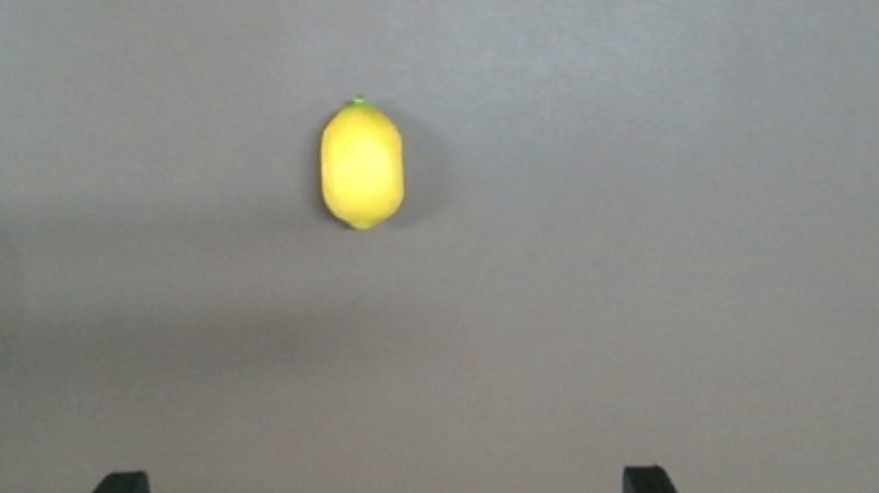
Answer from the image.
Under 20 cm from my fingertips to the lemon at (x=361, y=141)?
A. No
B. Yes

A

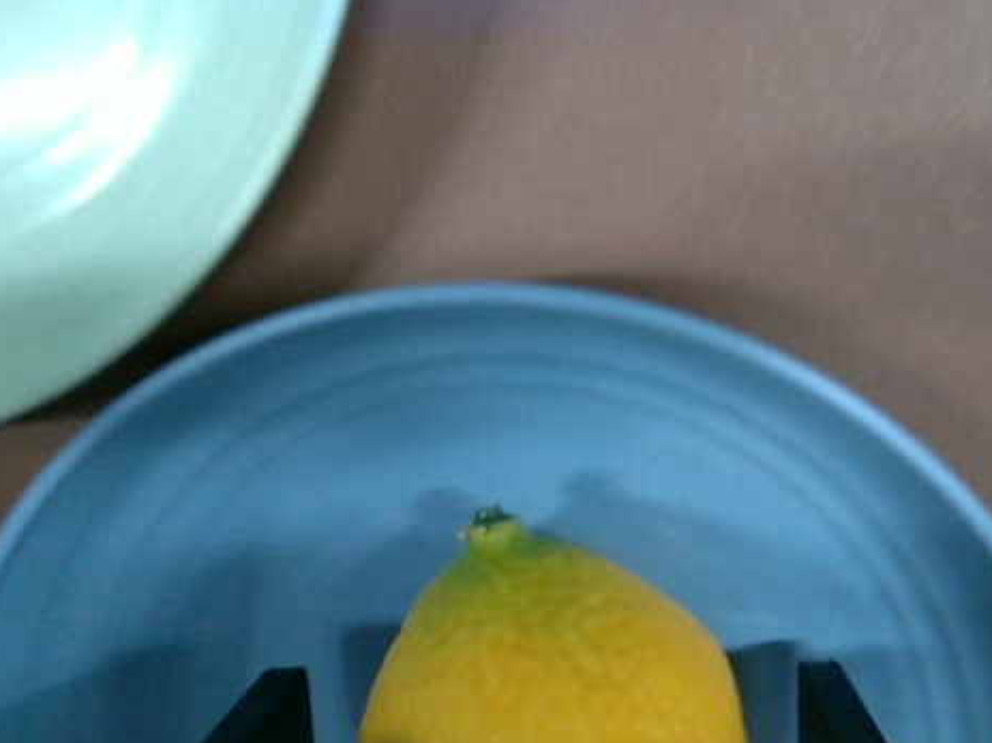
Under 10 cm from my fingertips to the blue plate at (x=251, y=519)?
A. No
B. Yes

B

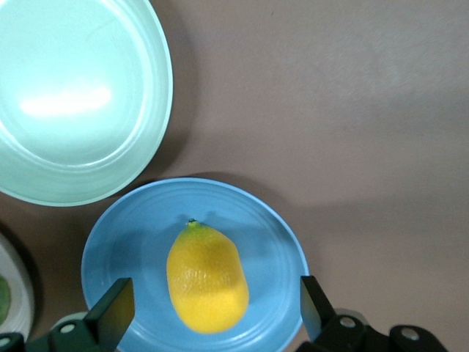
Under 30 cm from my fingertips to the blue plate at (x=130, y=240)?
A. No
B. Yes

B

